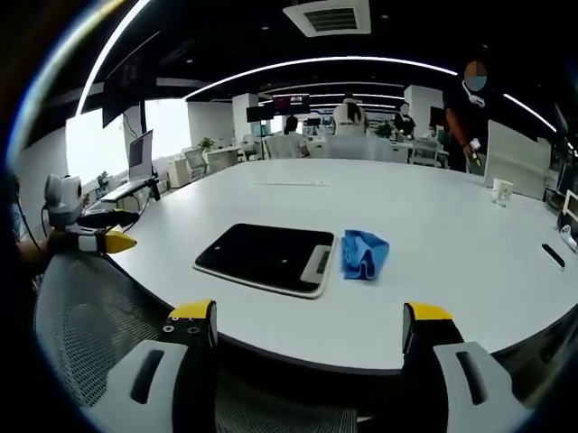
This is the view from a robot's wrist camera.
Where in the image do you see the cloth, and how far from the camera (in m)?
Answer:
(364,253), 0.25 m
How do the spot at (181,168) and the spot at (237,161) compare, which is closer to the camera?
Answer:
the spot at (181,168)
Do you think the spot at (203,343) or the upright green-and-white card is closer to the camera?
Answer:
I don't see the upright green-and-white card anywhere in the frame.
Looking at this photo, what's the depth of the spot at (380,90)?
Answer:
4.84 m
